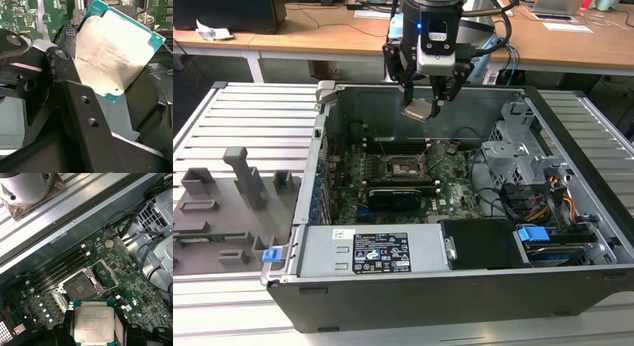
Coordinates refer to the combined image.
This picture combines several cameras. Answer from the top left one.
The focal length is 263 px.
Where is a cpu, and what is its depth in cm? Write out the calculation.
Location: (113, 51)
Opposite edges: (76, 33), (141, 71)
Size in the image = sqrt((141 - 76)^2 + (71 - 33)^2) = 75 px
True size ≈ 4.2 cm
Depth = focal length * true size / size in the image = 263 * 4.2 / 75 = 14.7 cm
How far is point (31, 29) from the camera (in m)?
0.33
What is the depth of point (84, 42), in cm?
14.0
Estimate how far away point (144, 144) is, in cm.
11.4
